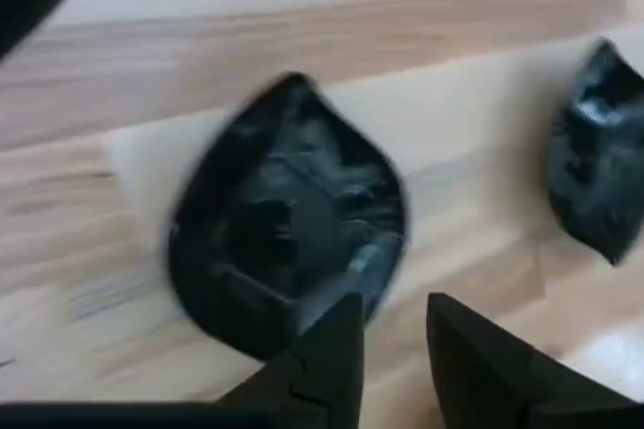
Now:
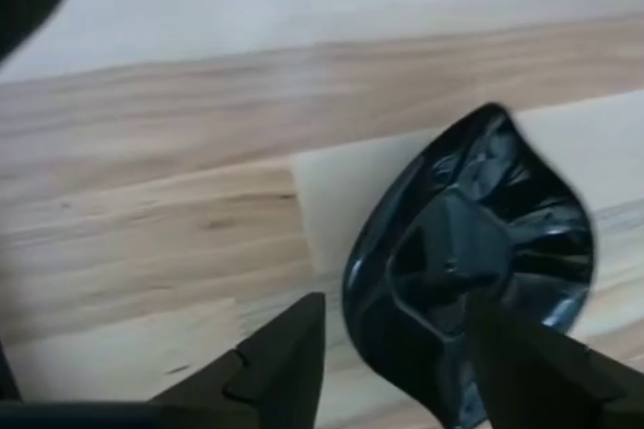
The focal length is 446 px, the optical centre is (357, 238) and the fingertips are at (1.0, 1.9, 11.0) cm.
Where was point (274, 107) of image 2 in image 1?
[81, 84]
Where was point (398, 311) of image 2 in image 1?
[236, 279]
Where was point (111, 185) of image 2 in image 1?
out of view
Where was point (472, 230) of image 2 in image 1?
[297, 195]
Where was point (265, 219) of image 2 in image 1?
[82, 199]
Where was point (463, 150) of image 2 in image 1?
[276, 119]
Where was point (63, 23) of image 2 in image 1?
out of view
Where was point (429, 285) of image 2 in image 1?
[263, 251]
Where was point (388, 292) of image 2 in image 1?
[223, 262]
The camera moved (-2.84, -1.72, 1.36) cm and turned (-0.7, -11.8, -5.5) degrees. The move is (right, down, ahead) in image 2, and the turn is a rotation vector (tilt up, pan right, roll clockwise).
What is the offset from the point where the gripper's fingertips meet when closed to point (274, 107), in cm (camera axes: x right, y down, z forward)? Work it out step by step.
In image 1: (81, 84)
Lens distortion: small
With the camera's turn undone = (81, 84) rotated by (0.7, 11.8, 5.5) degrees = (208, 73)
Disparity in x = 208 − 274 = -66 px
Pixels from centre = 208 − 357 = -149 px
Depth = (focal length × move right − pixels from centre × move ahead) / disparity = (446 × (-2.84) − (-149) × 1.36) / (-66) = (-1266.64 − (-202.64)) / (-66) = -1064 / (-66) = 16.1 cm
Right of the camera = (x − centre x) × depth / focal length = (274 − 357) × 16.1 / 446 = -3.0 cm
Down from the camera = (y − centre y) × depth / focal length = (107 − 238) × 16.1 / 446 = -4.7 cm
Offset = (right, down, depth) − fingertips = (-3.0, -4.7, 16.1) − (1.0, 1.9, 11.0) = (-4.0, -6.6, 5.1) cm
Between the fingers? no
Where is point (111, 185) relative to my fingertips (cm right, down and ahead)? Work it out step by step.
In image 1: out of view, so can't triangulate
Depth by eye ≈ 14.9 cm
Right of the camera = (x − centre x) × depth / focal length = (111 − 357) × 14.9 / 446 = -8.2 cm
Down from the camera = (y − centre y) × depth / focal length = (185 − 238) × 14.9 / 446 = -1.8 cm
Offset = (right, down, depth) − fingertips = (-8.2, -1.8, 14.9) − (1.0, 1.9, 11.0) = (-9.2, -3.7, 3.9) cm
Between the fingers? no
